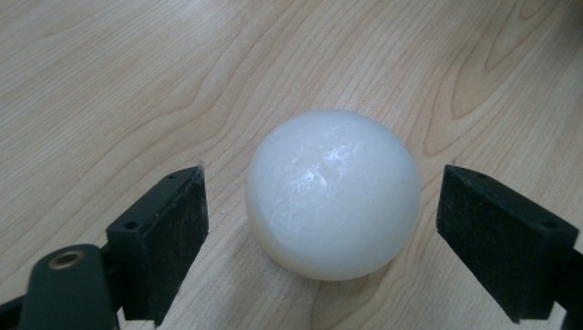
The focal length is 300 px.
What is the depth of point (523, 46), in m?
0.172
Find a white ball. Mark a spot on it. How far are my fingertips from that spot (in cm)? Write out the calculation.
Where the fingertips would meet: pixel (317, 185), depth ≈ 11.4 cm
White ball: pixel (333, 193), depth ≈ 10.2 cm
Forward = object depth − fingertip depth = 10.2 − 11.4 = -1.2 cm
Right of the fingertips ≈ 0.5 cm
Down from the fingertips ≈ 0.2 cm
Total distance = √(forward² + right² + down²) = √((-1.2)² + 0.5² + 0.2²) = 1.3 cm
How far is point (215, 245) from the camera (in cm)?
13.3
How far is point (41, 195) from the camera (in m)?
0.144
